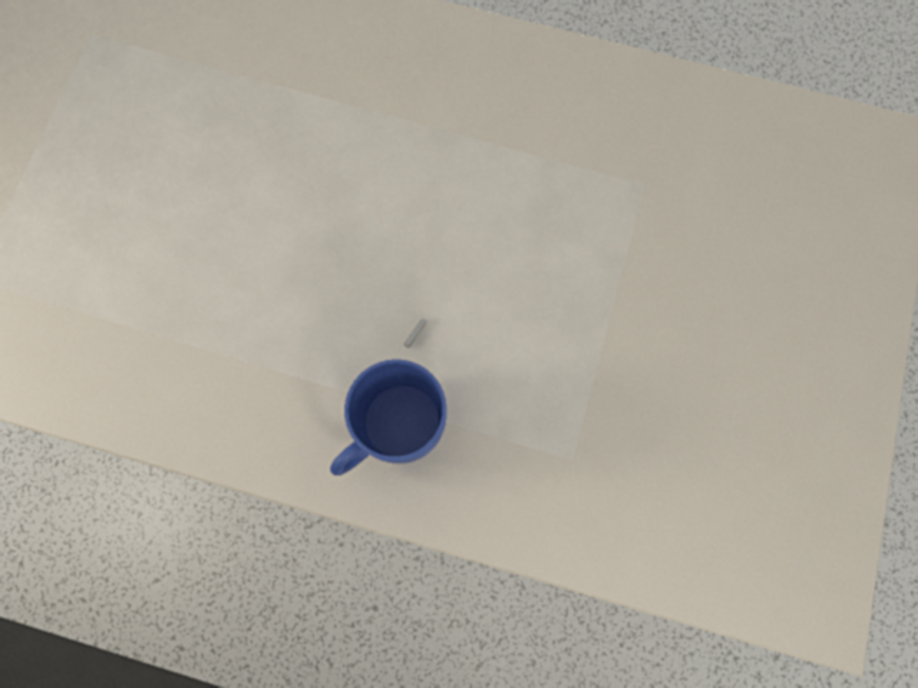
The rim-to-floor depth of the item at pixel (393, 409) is 73mm.
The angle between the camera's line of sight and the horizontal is 76°.
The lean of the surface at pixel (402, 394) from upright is 88°.
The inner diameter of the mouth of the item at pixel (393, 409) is 76mm.
